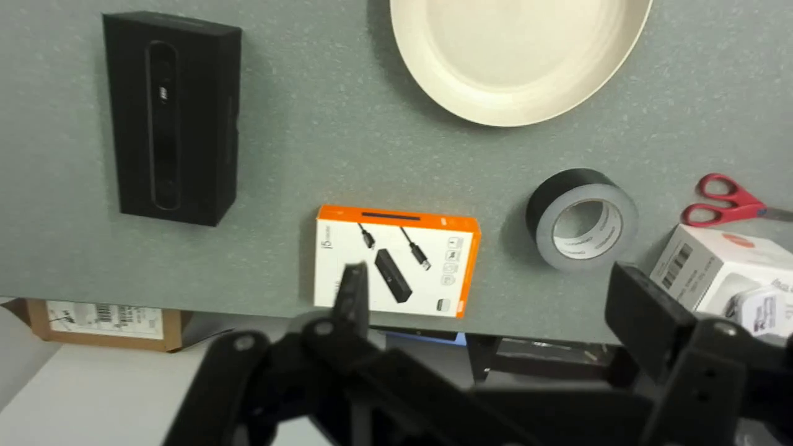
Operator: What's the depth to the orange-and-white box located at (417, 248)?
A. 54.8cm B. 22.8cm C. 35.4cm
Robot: A
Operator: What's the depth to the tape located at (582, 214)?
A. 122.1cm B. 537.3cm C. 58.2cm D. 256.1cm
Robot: C
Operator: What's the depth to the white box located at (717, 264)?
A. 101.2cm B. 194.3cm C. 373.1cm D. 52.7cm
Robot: D
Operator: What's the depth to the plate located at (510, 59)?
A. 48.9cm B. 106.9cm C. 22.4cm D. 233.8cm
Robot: A
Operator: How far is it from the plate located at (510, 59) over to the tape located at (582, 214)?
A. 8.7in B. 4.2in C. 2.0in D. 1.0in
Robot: A
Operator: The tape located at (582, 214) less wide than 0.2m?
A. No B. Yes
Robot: B
